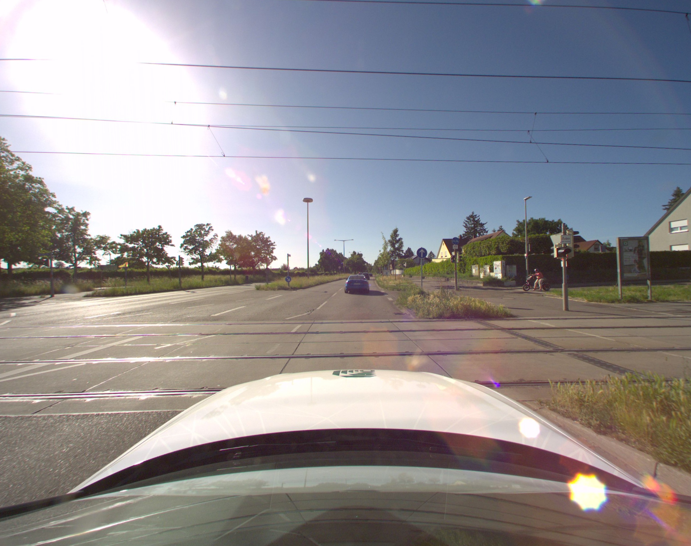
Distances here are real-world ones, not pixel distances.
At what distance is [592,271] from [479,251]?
376 inches

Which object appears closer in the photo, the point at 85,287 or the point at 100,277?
the point at 85,287

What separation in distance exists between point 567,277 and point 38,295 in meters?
44.1

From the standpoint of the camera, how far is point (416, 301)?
10869 millimetres

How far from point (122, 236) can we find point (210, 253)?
12.5 meters

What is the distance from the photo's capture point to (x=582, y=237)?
57.4m

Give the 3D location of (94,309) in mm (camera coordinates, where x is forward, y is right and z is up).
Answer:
(12356, -12221, -1805)

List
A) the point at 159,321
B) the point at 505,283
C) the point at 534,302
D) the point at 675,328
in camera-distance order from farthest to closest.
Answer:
the point at 505,283 > the point at 534,302 > the point at 159,321 > the point at 675,328

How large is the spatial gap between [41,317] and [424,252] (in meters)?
17.2

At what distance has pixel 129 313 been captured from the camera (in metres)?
10.8

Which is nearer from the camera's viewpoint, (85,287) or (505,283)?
(505,283)

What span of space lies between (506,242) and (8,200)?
41.2m

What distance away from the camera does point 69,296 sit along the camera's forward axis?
2070 cm

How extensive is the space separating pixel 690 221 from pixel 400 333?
44906mm

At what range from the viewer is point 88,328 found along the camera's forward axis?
26.2 ft

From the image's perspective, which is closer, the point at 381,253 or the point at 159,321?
the point at 159,321

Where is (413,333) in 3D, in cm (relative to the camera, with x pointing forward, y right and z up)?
(671, 163, -159)

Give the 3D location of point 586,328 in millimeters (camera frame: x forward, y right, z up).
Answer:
(7112, 6488, -1553)

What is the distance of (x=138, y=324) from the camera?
8.45 m

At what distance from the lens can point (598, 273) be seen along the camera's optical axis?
71.4 ft

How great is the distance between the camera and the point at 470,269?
28.9 m

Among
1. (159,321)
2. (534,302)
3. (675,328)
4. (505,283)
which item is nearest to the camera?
(675,328)

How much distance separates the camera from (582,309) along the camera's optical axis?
1051 centimetres
